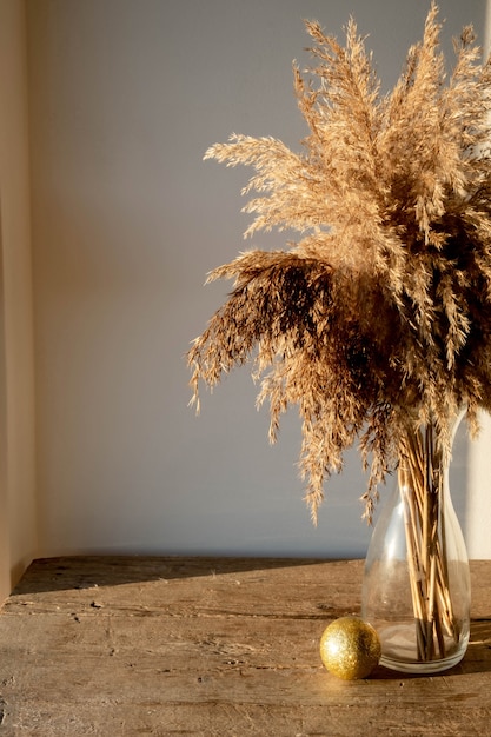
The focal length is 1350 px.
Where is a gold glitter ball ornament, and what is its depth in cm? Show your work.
Position in the image: (350, 648)
Endpoints: (342, 617), (358, 677)
Span in the image = sqrt((358 - 342)^2 + (677 - 617)^2) = 62 px
Actual span ≈ 6.0 cm
Depth = focal length * actual span / span in the image = 1350 * 6.0 / 62 = 130.6 cm
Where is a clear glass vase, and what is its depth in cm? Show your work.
Position in the image: (418, 564)
Endpoints: (416, 672), (420, 427)
Span in the image = sqrt((420 - 416)^2 + (672 - 427)^2) = 245 px
Actual span ≈ 24.1 cm
Depth = focal length * actual span / span in the image = 1350 * 24.1 / 245 = 132.8 cm
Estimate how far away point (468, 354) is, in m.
1.25
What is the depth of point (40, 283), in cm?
166.2
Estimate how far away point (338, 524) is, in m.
1.71
